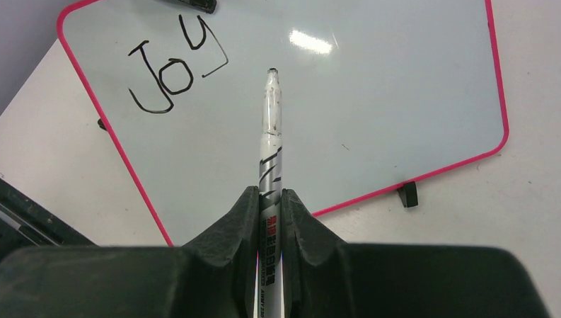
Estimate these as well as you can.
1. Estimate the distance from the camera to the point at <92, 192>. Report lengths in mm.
474
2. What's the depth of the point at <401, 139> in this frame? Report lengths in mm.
348
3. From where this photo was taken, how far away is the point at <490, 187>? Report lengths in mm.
364
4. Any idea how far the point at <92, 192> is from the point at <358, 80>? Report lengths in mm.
428
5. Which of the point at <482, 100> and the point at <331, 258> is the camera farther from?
point at <482, 100>
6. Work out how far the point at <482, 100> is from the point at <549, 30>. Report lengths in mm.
188
